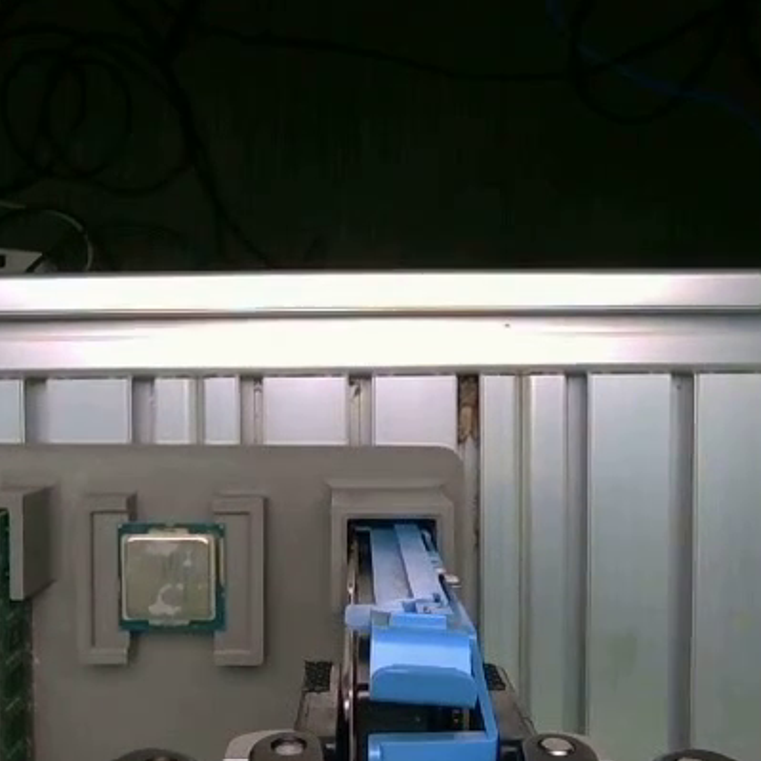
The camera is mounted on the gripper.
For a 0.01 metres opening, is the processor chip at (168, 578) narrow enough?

nope

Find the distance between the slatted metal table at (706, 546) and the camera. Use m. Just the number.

0.283

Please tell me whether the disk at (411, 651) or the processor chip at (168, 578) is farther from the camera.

processor chip

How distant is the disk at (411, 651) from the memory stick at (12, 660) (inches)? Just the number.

7.3

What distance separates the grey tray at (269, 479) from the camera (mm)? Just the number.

268

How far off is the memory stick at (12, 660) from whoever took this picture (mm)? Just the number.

256

